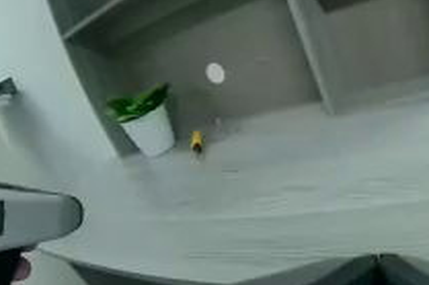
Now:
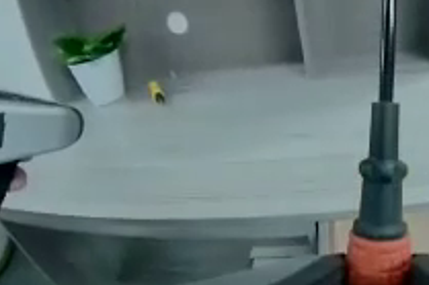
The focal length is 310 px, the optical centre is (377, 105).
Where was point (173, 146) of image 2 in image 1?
[193, 198]
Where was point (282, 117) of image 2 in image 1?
[292, 165]
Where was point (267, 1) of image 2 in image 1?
[291, 40]
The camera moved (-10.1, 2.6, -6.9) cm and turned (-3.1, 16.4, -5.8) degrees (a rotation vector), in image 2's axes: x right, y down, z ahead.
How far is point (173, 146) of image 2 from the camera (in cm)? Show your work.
Match in image 1: (193, 198)
Lens distortion: too large to triangulate
Depth by eye: about 39.1 cm
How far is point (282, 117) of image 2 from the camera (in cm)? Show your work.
Match in image 1: (292, 165)
Lens distortion: small
Without the rotation = (292, 165) rotated by (3.1, -16.4, 5.8) degrees = (181, 140)
Shift in x = 181 - 282 = -101 px
Pixels from centre = 181 - 377 = -196 px
Depth = (focal length * move right - pixels from centre * move ahead) / shift = (310 * (-10.1) - (-196) * (-6.9)) / (-101) = (-3131 - 1352.4) / (-101) = -4483.4 / (-101) = 44.4 cm
